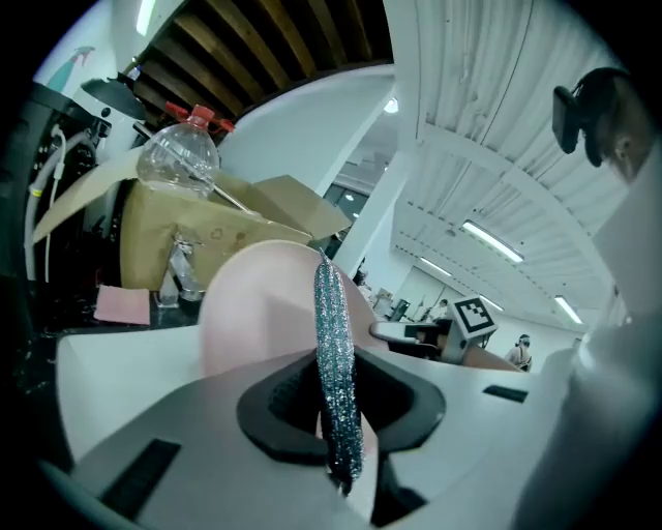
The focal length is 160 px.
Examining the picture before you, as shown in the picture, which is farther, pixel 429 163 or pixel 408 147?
pixel 429 163

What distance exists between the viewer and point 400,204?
3139 millimetres

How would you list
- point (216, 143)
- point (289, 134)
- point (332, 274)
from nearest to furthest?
point (332, 274) → point (289, 134) → point (216, 143)

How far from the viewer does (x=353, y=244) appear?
162.3cm

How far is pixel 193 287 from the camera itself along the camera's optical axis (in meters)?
0.194

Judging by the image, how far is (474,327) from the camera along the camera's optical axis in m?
0.163

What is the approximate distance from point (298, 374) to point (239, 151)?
1884 mm

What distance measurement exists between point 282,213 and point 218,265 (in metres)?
0.411

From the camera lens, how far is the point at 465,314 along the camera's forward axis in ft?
0.591

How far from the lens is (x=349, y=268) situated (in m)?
1.619

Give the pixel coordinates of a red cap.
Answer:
(202, 113)

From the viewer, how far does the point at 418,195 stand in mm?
2531

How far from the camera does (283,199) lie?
742 millimetres

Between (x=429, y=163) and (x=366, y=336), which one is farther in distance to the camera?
(x=429, y=163)

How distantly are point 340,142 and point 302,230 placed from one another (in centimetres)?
69.9

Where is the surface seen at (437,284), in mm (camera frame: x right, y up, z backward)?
(3383, -538, -4559)

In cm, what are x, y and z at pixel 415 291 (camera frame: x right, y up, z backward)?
(268.7, -78.0, -477.1)

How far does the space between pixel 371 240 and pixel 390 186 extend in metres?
0.651

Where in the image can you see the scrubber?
(333, 362)

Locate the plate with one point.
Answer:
(259,300)
